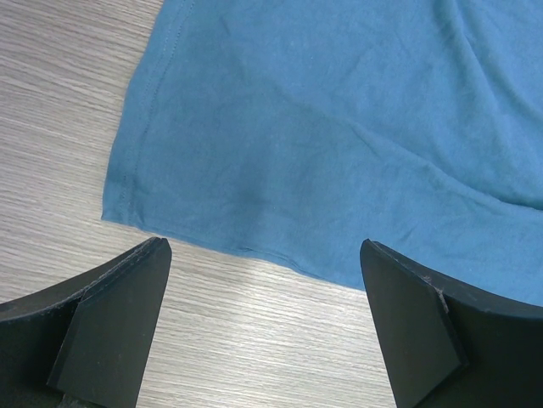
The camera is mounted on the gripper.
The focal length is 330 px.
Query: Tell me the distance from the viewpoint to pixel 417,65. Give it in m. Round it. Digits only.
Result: 0.25
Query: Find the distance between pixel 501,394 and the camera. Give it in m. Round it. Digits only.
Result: 0.06
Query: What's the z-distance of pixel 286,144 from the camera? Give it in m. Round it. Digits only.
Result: 0.24
